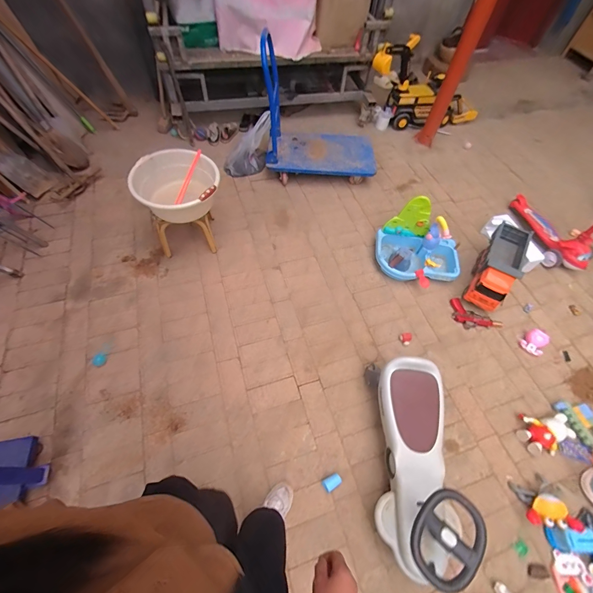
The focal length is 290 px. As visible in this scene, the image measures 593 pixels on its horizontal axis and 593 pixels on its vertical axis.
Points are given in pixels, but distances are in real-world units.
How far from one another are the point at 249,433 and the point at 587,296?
1994 mm

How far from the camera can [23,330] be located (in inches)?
54.30

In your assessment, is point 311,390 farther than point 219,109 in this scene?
No

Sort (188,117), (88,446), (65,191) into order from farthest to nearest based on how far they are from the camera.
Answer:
(188,117)
(65,191)
(88,446)

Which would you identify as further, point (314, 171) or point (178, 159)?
point (314, 171)

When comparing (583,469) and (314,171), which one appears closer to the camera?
(583,469)

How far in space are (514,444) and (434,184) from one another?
5.492 ft

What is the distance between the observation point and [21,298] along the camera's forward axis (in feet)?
4.714

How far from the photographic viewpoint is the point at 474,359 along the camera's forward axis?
4.809 feet

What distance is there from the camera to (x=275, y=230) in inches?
72.20

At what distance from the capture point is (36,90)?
1828 mm

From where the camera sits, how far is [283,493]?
111.1 centimetres

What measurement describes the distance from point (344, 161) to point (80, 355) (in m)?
1.887

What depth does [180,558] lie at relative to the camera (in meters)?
0.274

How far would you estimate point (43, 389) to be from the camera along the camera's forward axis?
1.261 metres

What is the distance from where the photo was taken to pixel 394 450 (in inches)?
43.35

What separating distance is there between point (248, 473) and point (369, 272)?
1.181 meters

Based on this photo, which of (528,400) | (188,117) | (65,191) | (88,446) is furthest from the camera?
(188,117)

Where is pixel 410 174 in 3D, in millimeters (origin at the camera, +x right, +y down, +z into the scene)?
(837, -901, 2148)

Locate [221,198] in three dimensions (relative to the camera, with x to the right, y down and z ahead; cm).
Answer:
(-49.8, -64.6, 193.0)

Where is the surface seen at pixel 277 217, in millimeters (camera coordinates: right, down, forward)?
(-124, -517, 1900)

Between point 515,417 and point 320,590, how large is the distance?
4.258ft

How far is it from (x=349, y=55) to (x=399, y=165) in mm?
860
